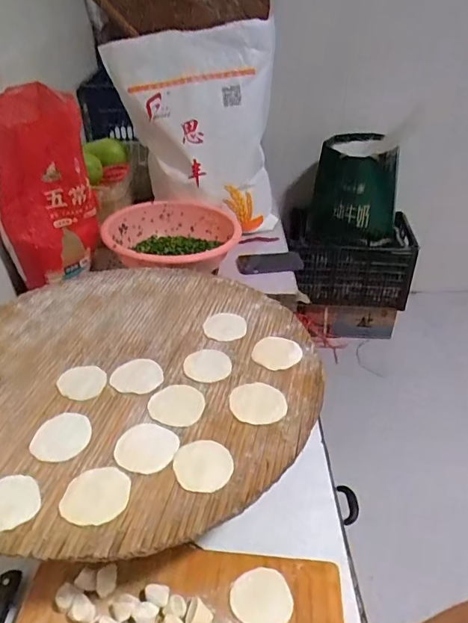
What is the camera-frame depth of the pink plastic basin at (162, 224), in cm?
107.1
